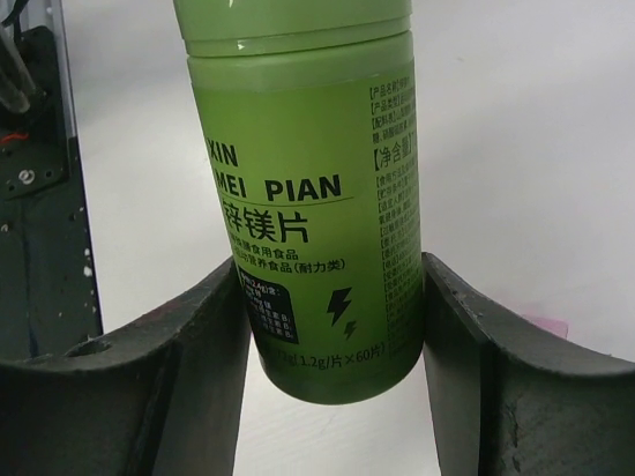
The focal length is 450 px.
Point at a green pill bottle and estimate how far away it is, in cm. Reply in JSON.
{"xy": [293, 19], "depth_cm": 7.9}
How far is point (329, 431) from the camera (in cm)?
34.1
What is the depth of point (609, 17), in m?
0.41
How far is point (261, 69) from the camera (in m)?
0.08
